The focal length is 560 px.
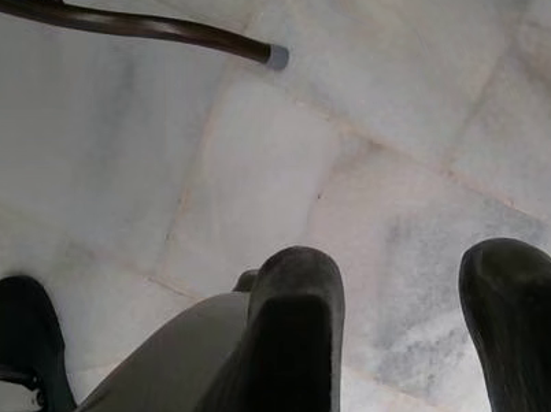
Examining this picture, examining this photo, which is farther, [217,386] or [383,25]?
[383,25]

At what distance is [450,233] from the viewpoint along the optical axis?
61.3 cm

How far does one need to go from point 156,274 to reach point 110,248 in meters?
0.060

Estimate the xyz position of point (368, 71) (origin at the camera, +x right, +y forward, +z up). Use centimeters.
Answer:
(10.6, 63.2, 15.1)

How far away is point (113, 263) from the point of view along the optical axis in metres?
0.639

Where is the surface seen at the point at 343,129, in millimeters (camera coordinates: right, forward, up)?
(77, 629, 86)

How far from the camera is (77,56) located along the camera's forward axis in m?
0.656

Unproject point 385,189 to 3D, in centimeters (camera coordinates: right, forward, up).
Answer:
(12.5, 62.1, 1.8)

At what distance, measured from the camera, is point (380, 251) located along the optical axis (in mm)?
617

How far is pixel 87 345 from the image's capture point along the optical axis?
634 mm

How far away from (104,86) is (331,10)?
10.57 inches

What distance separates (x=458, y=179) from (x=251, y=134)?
0.786 feet

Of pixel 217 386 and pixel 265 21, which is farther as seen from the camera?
pixel 265 21

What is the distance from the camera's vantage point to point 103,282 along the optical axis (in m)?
0.638

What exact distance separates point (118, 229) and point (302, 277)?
0.583 metres

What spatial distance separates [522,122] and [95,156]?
1.596 ft

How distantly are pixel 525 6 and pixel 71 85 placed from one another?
52.3cm

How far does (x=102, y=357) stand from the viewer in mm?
632

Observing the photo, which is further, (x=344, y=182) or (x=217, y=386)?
(x=344, y=182)

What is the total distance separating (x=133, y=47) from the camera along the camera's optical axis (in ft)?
2.138

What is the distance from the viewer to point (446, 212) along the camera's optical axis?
615 millimetres
